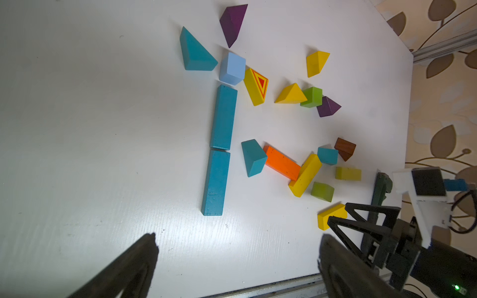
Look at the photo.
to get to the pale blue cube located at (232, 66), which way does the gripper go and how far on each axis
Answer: left by 0.01 m / up by 0.08 m / forward by 0.20 m
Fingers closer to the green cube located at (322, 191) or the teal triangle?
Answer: the teal triangle
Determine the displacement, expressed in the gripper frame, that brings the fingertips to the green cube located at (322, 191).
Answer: right by 0.18 m / down by 0.14 m / forward by 0.21 m
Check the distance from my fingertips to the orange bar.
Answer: ~0.22 m
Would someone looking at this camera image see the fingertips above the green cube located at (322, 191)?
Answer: no
